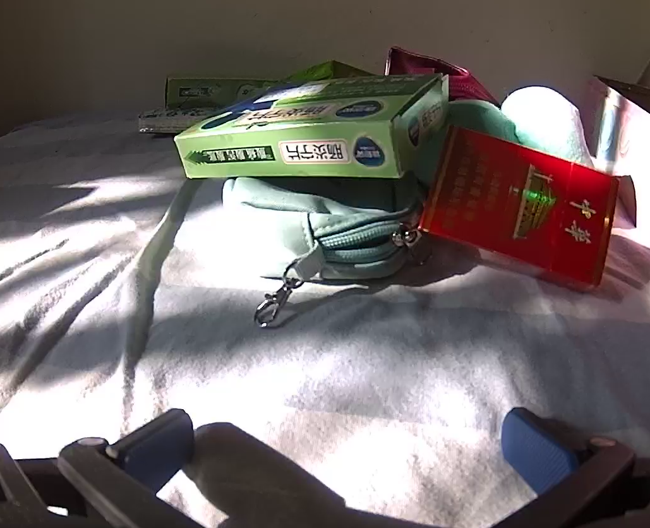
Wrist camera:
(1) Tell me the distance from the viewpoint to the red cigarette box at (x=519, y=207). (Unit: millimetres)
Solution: 200 mm
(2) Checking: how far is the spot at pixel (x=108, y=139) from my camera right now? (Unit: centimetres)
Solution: 42.1 cm
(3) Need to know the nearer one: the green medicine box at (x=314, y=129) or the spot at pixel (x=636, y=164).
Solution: the green medicine box at (x=314, y=129)
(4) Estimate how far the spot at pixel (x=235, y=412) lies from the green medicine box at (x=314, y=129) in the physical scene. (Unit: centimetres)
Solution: 11.7 cm
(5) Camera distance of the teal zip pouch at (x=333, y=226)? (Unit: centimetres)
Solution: 19.4 cm
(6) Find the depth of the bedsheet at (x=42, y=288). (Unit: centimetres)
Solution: 21.2 cm
